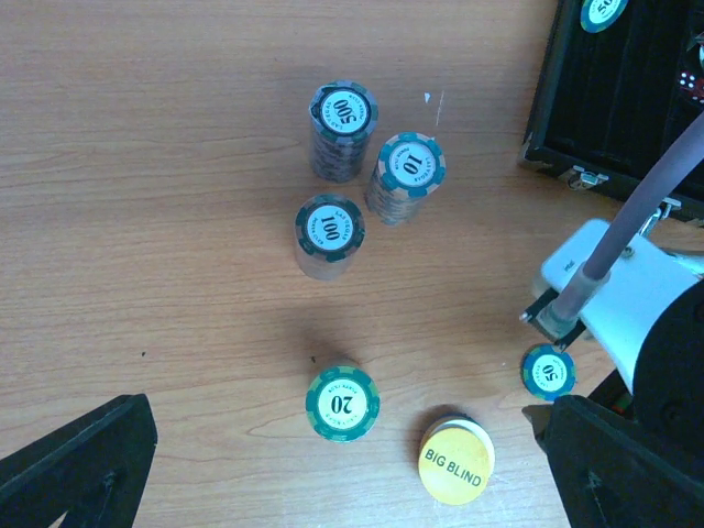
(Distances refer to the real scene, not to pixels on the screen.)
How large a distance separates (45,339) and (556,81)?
1.311 ft

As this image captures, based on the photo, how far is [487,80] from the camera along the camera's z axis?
0.340m

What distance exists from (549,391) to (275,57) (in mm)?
319

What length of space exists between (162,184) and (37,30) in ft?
0.495

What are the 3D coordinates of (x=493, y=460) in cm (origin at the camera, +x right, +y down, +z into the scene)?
(9.6, 12.7, 28.1)

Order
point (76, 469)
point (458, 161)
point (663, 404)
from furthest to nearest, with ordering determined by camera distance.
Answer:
point (458, 161) → point (663, 404) → point (76, 469)

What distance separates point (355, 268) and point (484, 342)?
107 mm

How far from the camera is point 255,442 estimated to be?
0.942ft

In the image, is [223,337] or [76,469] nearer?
[76,469]

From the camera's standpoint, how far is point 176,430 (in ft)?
0.931

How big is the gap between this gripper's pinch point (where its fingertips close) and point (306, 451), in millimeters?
216

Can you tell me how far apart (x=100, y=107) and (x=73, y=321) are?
0.509 feet

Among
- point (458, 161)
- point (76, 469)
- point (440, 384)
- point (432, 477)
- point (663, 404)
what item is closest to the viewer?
point (76, 469)

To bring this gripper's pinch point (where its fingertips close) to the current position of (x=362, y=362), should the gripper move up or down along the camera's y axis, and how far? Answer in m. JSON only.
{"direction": "down", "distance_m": 0.033}

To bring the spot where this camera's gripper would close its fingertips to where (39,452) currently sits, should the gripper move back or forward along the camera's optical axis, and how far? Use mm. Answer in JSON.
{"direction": "back", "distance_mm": 29}

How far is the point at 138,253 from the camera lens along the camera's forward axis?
298 mm

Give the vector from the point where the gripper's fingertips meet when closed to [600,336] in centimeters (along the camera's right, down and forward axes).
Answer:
(10.0, -0.7, 7.5)

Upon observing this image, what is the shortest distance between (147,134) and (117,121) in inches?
0.96

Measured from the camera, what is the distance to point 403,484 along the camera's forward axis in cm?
29.1

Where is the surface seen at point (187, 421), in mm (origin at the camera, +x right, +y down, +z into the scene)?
(-107, 104, 285)

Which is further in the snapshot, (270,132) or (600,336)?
(270,132)

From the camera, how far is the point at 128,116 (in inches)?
12.26

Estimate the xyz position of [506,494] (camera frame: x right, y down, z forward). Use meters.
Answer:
(0.110, 0.158, 0.296)

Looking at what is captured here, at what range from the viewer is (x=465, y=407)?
0.302 metres

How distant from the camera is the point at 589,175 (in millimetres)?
304

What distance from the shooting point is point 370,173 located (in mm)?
320
